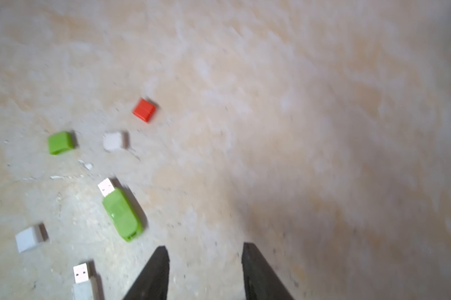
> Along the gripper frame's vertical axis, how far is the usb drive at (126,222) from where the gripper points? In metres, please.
down: 0.035
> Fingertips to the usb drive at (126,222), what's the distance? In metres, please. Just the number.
0.096
